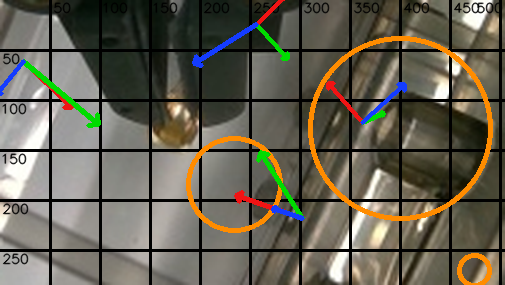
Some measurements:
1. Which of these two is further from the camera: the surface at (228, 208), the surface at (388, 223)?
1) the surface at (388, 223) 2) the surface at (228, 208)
2
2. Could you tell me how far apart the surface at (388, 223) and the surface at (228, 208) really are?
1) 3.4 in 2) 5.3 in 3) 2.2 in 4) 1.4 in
1
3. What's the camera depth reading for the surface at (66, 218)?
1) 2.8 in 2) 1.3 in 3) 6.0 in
3
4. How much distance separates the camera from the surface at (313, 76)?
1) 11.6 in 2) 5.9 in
2
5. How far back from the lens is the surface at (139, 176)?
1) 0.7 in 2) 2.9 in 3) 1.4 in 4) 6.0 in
4
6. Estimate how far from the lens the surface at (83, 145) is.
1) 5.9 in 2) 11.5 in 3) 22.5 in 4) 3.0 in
1
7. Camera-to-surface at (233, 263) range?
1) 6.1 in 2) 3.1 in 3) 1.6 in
1
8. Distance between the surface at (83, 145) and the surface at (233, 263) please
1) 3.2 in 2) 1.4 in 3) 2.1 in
3
